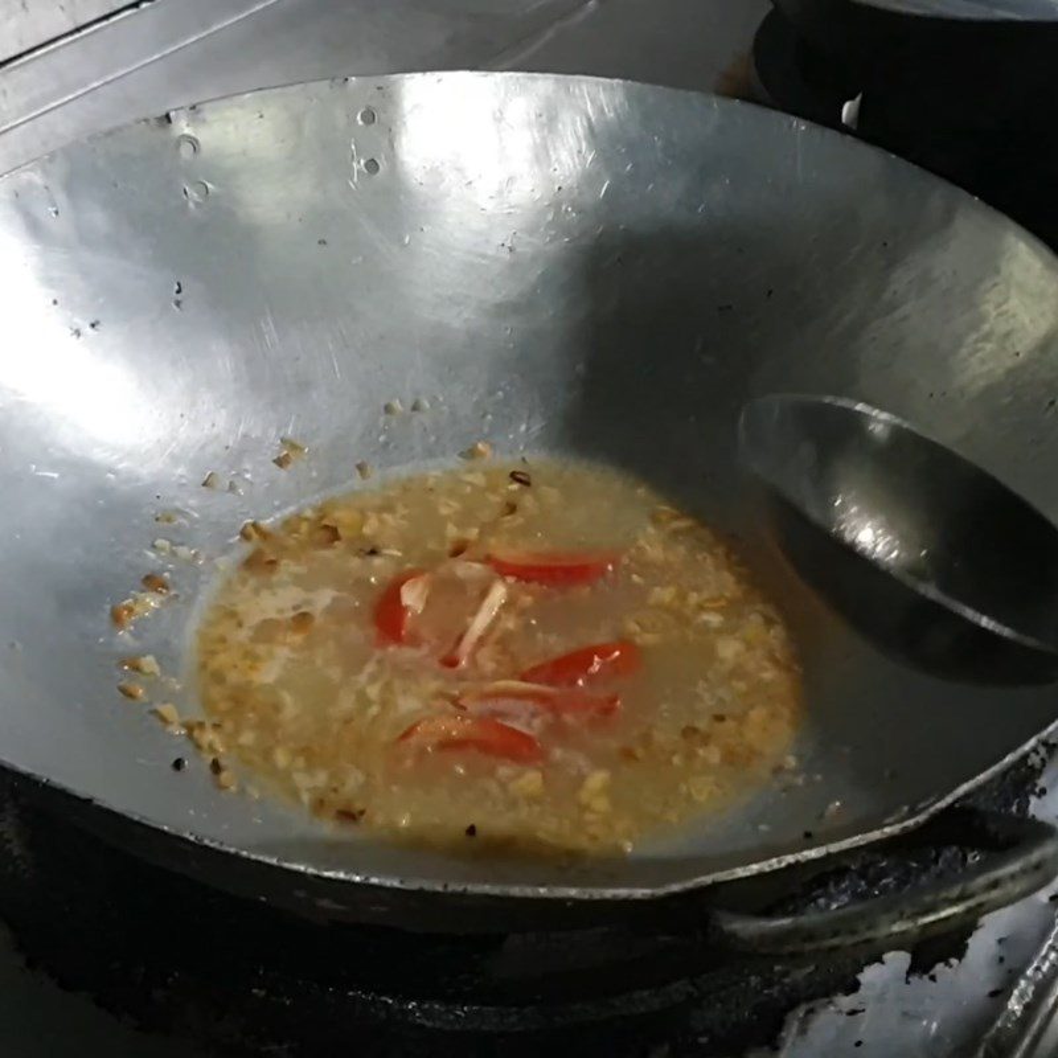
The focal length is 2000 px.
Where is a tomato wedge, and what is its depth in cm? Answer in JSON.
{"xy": [541, 698], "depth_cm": 69.9}
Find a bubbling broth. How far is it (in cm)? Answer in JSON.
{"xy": [499, 663], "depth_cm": 71.4}
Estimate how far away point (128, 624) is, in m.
0.710
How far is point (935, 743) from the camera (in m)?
0.647
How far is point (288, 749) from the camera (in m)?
0.679
